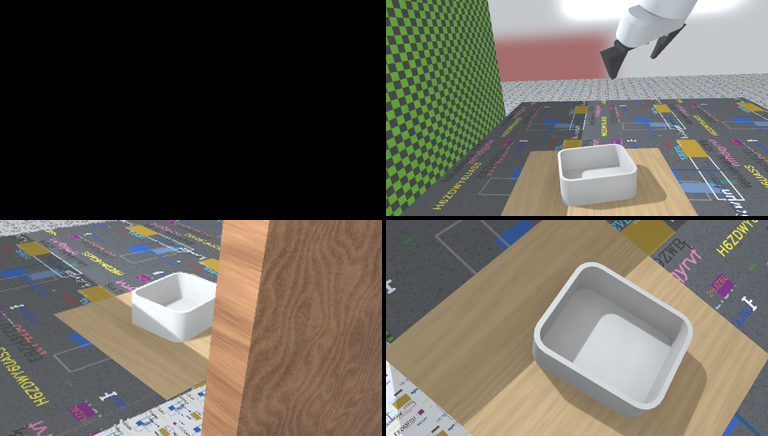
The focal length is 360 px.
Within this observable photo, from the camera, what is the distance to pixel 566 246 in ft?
1.73

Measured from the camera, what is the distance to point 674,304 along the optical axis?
0.52m

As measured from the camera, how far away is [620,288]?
46.0 cm

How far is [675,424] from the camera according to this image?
1.478 feet

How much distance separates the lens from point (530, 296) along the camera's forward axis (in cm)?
48.9

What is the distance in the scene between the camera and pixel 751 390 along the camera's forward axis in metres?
0.48
